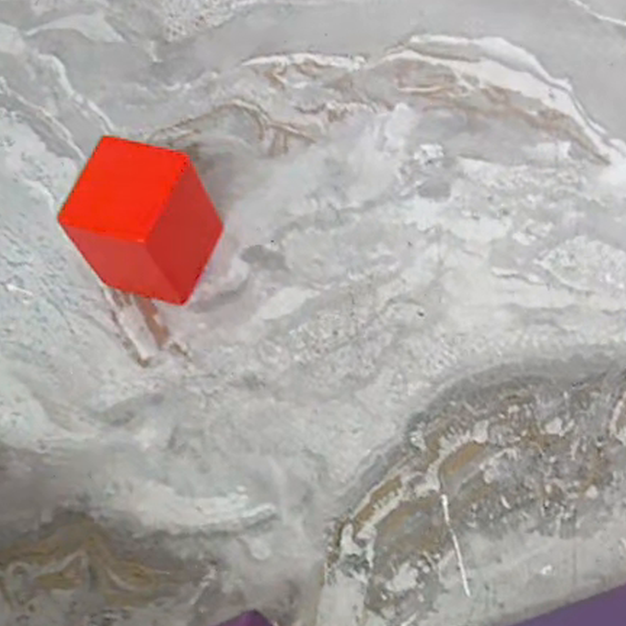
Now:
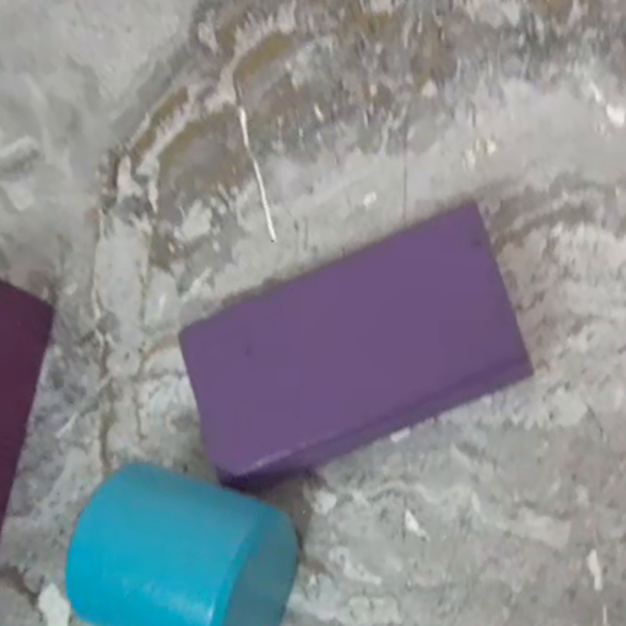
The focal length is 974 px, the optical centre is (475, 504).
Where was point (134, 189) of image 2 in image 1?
[354, 549]
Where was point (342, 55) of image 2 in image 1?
[524, 462]
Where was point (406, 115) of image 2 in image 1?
[574, 509]
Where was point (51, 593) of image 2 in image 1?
out of view
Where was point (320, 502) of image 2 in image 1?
out of view
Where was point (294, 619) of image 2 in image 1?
out of view
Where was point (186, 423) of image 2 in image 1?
out of view
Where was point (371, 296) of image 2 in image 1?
out of view
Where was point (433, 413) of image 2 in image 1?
out of view
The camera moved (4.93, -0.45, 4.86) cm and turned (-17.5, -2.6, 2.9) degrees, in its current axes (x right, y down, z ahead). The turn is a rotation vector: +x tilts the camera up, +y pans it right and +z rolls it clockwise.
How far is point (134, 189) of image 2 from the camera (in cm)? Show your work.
In image 1: (354, 549)
Lens distortion: small, but non-square pixels can throw off triangulation
Depth by eye ≈ 20.3 cm
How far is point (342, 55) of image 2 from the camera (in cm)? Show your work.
In image 1: (524, 462)
Lens distortion: small, but non-square pixels can throw off triangulation
Depth by eye ≈ 19.7 cm
